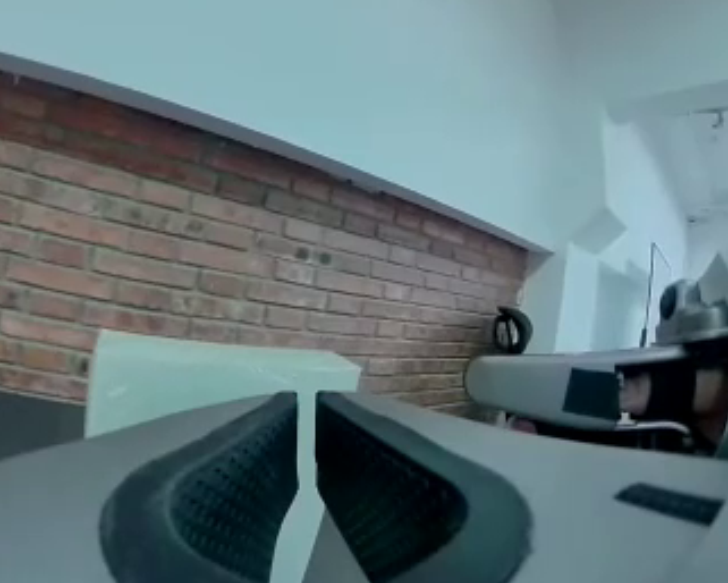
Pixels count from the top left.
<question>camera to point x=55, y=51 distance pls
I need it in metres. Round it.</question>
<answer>That's 0.37 m.</answer>
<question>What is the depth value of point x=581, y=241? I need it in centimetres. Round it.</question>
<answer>Maybe 147 cm.</answer>
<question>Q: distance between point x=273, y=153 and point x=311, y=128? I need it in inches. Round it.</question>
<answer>approx 6 in</answer>
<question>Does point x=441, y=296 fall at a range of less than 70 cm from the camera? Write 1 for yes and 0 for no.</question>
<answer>0</answer>
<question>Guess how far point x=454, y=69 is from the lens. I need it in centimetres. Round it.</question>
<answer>Maybe 98 cm.</answer>
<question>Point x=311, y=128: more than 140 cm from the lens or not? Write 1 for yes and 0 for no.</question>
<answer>0</answer>
